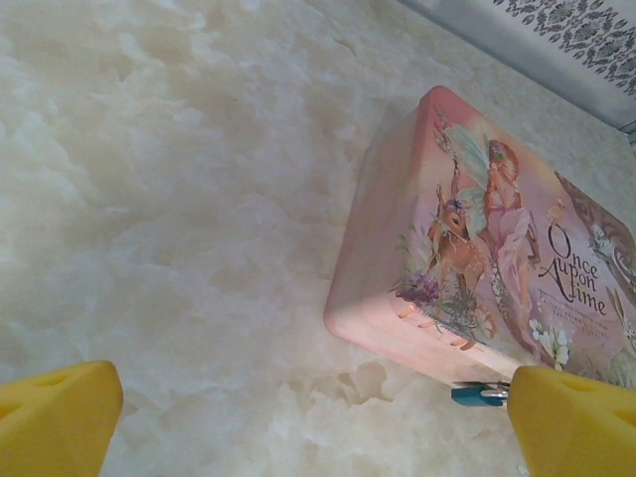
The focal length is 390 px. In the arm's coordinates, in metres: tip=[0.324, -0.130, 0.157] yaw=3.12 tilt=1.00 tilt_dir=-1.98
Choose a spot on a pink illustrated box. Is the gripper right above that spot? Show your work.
Pink illustrated box: pixel (480, 268)
Where the gripper would land: (176, 403)
Offset right in the image ≈ 0.143 m
Offset up in the image ≈ 0.075 m
Image right, in the arm's axes = (cos(yaw), sin(yaw)) = (cos(3.12), sin(3.12)) = (-1.000, 0.022)
Image up, in the arm's axes = (-sin(yaw), cos(yaw)) = (-0.022, -1.000)
Move = offset right · image right + offset up · image up = 0.143 · (-1.000, 0.022) + 0.075 · (-0.022, -1.000) = (-0.145, -0.072) m
Goal = tip + move = (0.324, -0.130) + (-0.145, -0.072) = (0.179, -0.202) m
Length of the move = √((-0.145)² + (-0.072)²) = 0.162 m
Lined up (within 0.02 m)? 0.162 ≥ 0.02, so no
